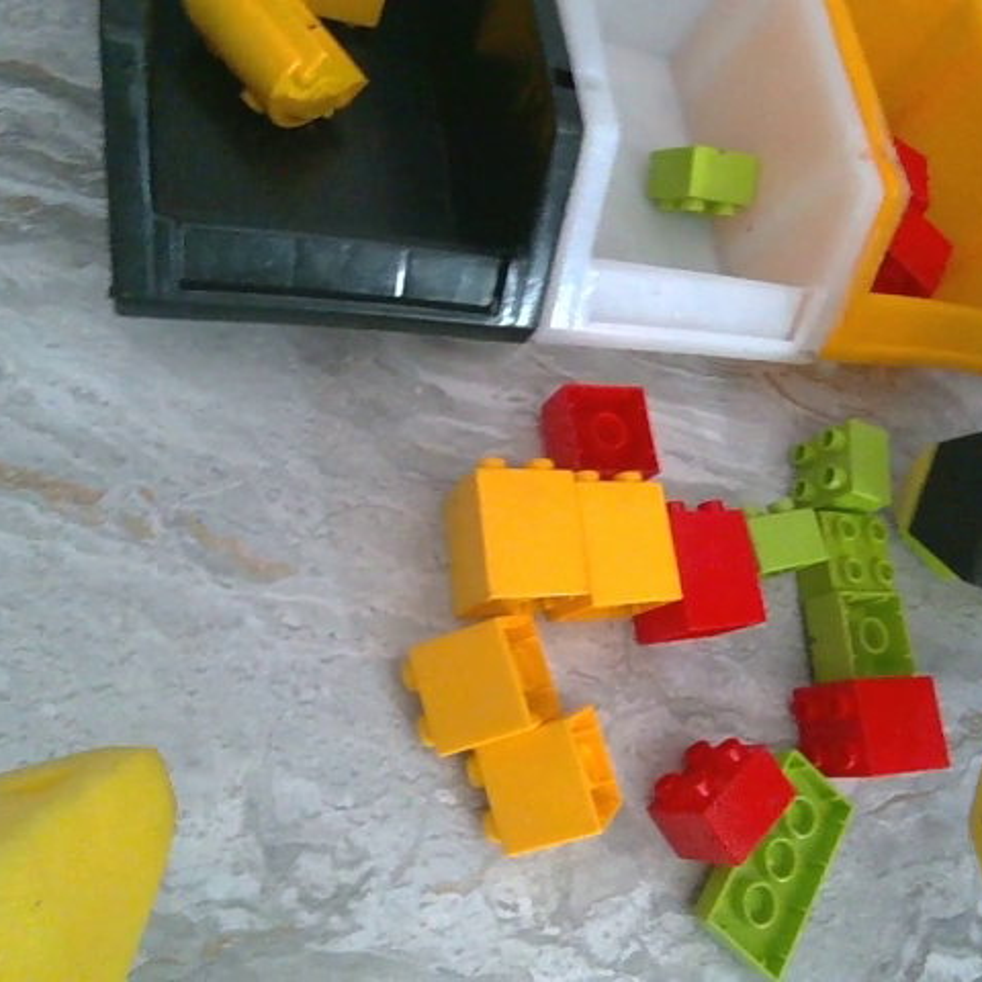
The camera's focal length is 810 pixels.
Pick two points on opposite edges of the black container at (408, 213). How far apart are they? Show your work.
Physical size ≈ 12.0 cm
Edge pixels: (107, 169), (573, 169)
Size in the image = 573 - 107 = 466 px
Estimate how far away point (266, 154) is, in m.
0.266
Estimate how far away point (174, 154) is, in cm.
25.1
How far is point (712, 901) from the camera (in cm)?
24.2
